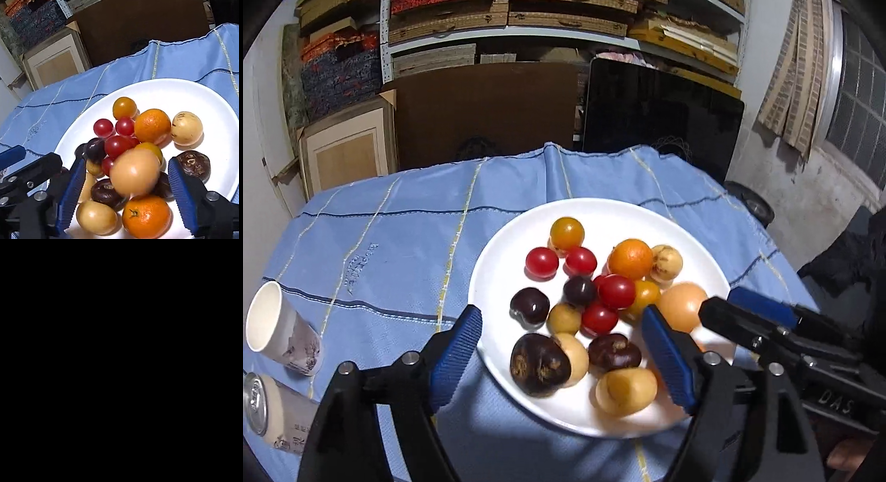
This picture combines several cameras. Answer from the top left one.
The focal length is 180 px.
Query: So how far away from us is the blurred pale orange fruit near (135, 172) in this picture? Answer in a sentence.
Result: The photo places the blurred pale orange fruit near (135, 172) at a depth of 0.141 metres.
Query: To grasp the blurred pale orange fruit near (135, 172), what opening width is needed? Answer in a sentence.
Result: The estimated width of the blurred pale orange fruit near (135, 172) is 0.044 metres.
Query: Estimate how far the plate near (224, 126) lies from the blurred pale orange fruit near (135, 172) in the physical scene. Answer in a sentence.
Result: The blurred pale orange fruit near (135, 172) and the plate near (224, 126) sit about 0.123 metres from each other.
